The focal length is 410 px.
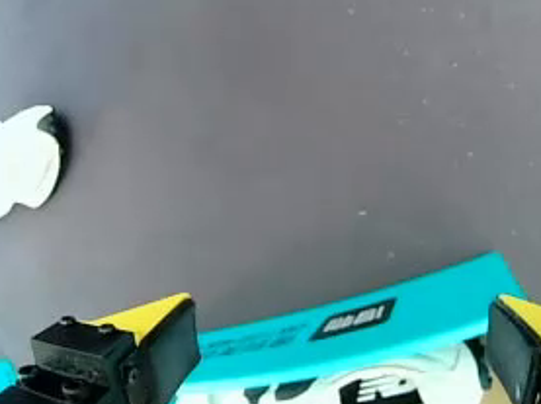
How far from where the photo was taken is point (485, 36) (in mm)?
282

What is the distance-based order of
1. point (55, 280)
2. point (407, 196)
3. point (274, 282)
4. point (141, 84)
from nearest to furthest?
1. point (407, 196)
2. point (274, 282)
3. point (141, 84)
4. point (55, 280)

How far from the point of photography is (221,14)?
37.9cm

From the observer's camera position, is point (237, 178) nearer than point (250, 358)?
No

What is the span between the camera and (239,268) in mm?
386

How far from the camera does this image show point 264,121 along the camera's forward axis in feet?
1.20

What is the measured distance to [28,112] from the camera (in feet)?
1.38

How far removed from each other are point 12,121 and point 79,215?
0.14 metres

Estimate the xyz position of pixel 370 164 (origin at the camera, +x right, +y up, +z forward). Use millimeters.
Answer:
(81, 30, 330)

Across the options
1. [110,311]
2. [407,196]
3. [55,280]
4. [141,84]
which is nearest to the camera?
[407,196]

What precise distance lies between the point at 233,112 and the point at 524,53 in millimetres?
263

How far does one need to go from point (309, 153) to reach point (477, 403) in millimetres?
238

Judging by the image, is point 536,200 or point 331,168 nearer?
point 536,200

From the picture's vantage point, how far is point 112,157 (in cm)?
44.6

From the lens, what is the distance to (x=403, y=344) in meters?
0.20

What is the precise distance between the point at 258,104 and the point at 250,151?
0.04m

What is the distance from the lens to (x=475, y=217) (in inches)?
11.73

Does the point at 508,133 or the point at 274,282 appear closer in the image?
the point at 508,133

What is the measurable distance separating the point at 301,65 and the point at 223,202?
5.69 inches

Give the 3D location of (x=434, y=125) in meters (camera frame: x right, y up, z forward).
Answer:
(0.130, 0.059, 0.306)

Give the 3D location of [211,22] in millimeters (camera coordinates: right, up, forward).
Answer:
(-64, 176, 384)

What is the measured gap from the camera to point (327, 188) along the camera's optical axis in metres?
0.35
